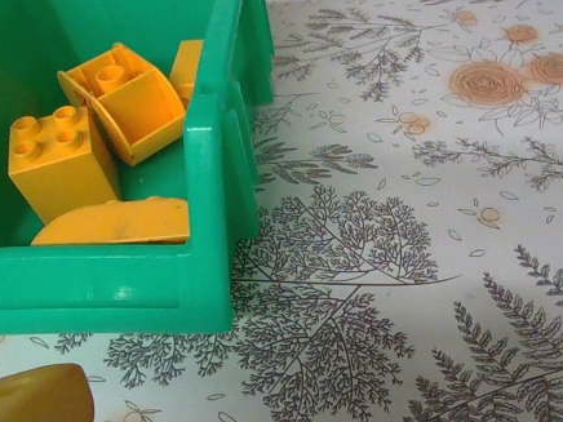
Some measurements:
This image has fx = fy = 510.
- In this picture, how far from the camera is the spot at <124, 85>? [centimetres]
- 22.7cm
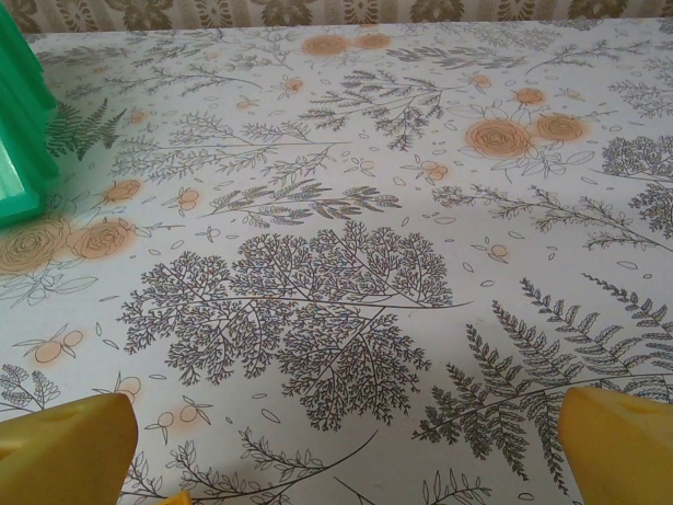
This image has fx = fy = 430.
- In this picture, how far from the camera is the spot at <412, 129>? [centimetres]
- 27.9cm
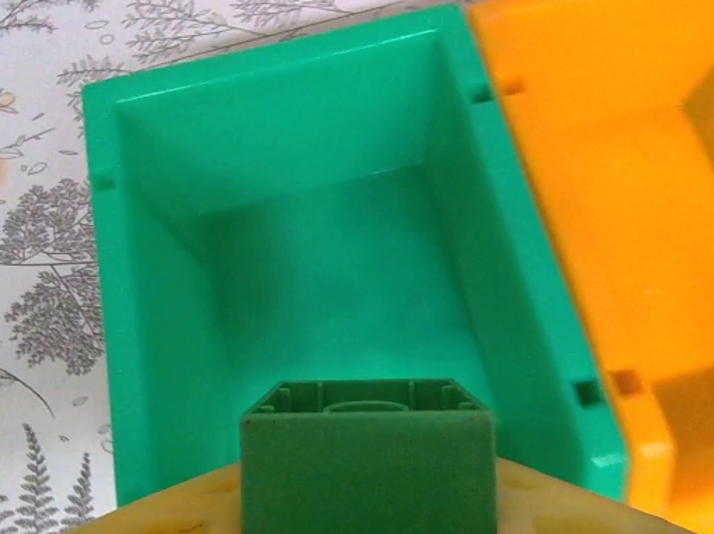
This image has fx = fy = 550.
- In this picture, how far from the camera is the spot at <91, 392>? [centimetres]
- 21.5cm
